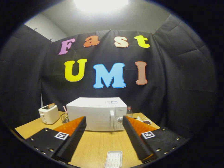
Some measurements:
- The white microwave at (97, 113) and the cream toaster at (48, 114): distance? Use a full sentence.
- A string stretched from the white microwave at (97, 113) to the cream toaster at (48, 114) would measure 0.440 m.
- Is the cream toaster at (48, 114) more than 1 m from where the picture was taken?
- No.
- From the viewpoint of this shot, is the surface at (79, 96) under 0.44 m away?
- No.
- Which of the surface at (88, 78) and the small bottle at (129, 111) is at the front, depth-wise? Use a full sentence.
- Looking at the surface at (88, 78) and the small bottle at (129, 111), what sits nearer the lens is the small bottle at (129, 111).
